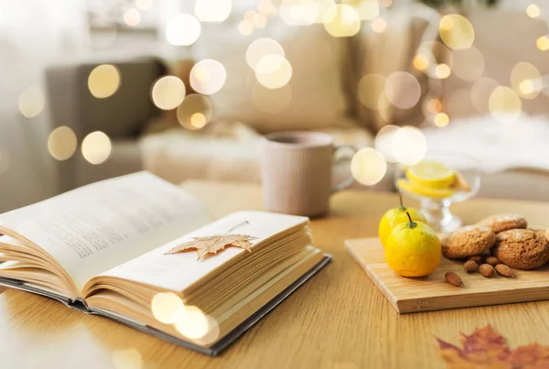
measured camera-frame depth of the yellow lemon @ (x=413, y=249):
796 millimetres
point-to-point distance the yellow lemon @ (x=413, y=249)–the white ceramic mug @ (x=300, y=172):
254 millimetres
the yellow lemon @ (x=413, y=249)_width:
58 millimetres
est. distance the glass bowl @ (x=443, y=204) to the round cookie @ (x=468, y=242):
181 millimetres
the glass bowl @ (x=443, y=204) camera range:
1015 millimetres
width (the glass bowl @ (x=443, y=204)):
101 millimetres
